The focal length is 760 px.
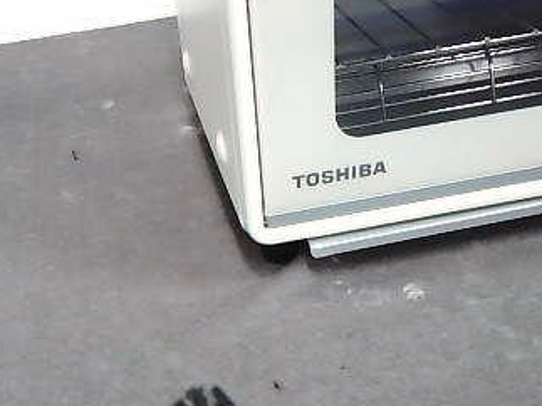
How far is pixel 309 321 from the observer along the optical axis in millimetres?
332

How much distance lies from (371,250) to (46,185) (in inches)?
8.15

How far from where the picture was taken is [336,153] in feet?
1.07

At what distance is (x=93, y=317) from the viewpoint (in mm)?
343

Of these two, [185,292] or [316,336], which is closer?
[316,336]

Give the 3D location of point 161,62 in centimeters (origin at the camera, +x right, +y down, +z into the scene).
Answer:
(-9.0, -11.5, 62.9)

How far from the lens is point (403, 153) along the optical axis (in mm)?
335

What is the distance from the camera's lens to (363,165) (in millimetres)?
333

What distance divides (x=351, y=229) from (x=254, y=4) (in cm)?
11.0

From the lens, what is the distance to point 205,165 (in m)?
0.47

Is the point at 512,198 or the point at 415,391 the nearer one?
the point at 415,391

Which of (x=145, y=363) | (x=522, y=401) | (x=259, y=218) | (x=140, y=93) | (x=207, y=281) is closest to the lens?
(x=522, y=401)

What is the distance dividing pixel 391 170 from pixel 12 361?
18.5cm

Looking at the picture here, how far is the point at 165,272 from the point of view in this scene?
37.2 centimetres

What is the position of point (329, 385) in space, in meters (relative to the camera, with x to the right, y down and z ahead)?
(0.023, 0.071, 0.297)

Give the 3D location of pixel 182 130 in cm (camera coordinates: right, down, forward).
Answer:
(-6.0, -4.9, 51.5)

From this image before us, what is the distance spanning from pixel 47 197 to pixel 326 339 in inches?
8.25

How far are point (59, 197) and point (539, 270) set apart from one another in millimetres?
264

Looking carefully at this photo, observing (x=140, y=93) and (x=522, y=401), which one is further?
(x=140, y=93)

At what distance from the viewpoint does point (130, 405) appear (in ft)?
0.96

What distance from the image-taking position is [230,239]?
394 millimetres

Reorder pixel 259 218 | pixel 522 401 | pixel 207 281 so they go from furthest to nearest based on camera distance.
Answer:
pixel 207 281 > pixel 259 218 > pixel 522 401

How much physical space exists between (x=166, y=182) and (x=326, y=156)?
15.1 cm
